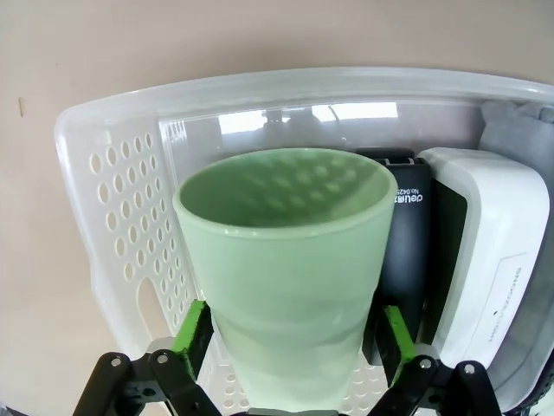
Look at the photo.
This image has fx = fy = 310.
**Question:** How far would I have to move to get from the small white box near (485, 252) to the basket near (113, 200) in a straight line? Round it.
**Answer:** 16 cm.

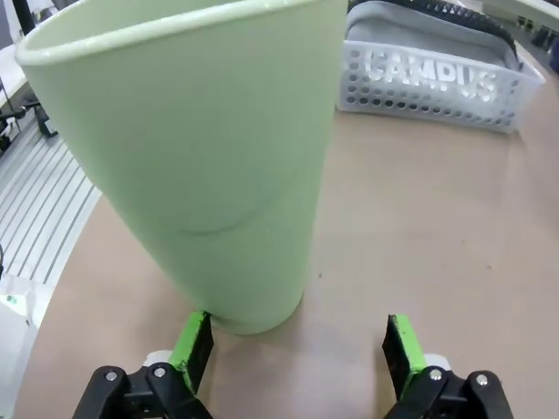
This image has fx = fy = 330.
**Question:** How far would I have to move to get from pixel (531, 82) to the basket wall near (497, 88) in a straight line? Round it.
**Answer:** 4 cm.

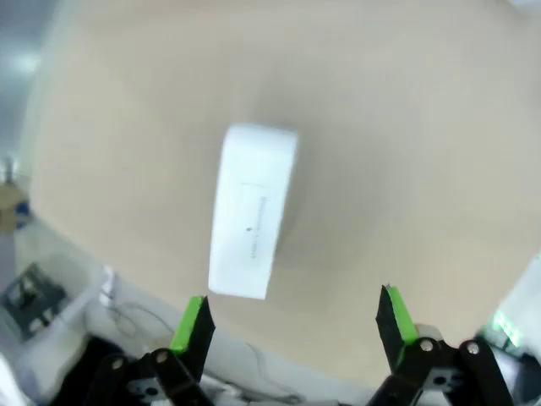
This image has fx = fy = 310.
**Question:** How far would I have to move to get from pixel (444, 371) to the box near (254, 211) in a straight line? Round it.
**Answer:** 16 cm.

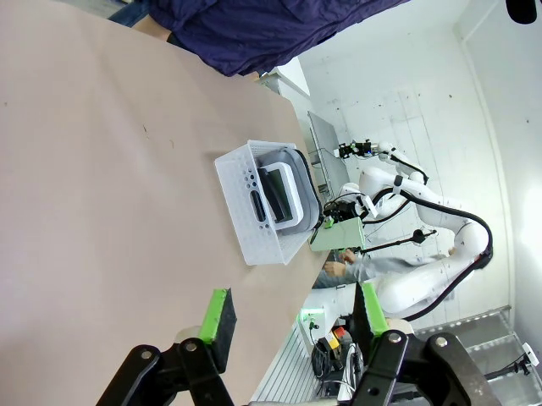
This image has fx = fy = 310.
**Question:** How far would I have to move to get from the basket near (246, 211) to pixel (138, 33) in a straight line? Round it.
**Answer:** 34 cm.

